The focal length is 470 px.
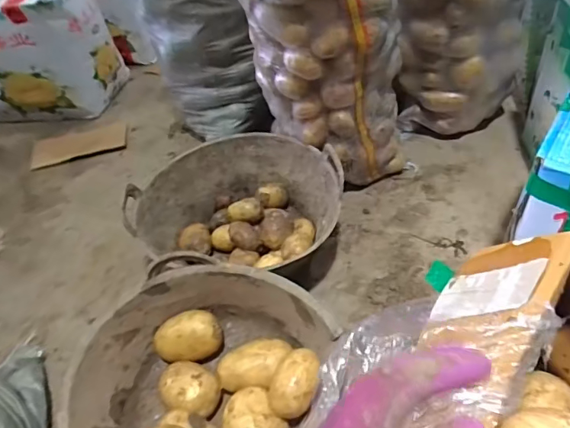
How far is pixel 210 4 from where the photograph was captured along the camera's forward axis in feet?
3.55

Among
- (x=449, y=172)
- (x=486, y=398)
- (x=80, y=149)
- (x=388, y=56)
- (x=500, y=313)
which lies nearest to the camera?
(x=486, y=398)

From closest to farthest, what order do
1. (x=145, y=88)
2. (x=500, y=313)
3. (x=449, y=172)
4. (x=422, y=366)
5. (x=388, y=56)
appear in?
(x=422, y=366)
(x=500, y=313)
(x=388, y=56)
(x=449, y=172)
(x=145, y=88)

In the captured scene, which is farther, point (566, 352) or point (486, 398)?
point (566, 352)

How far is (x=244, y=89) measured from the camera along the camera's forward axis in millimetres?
1245

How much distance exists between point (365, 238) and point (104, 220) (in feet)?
2.09

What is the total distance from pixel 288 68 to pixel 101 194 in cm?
64.0

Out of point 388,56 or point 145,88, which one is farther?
point 145,88

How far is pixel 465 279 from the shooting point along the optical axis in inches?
21.89

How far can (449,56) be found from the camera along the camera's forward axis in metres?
1.04

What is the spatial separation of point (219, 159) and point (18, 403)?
58.5 centimetres

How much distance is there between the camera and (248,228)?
969mm

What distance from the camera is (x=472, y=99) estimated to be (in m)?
1.12

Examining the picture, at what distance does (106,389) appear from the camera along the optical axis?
78.2 cm

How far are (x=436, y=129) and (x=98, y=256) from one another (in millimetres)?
875

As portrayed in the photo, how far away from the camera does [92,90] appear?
59.20 inches

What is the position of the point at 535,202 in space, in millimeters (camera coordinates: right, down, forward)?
(352, -16, 630)

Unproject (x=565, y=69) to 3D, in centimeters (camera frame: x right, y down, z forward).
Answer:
(55.5, -28.8, 87.7)

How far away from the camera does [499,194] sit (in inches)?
40.28

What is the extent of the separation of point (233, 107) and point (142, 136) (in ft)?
1.11

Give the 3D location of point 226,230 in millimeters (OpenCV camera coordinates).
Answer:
(-121, 35, 1015)

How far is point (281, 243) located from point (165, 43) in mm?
607

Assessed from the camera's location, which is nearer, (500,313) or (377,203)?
(500,313)
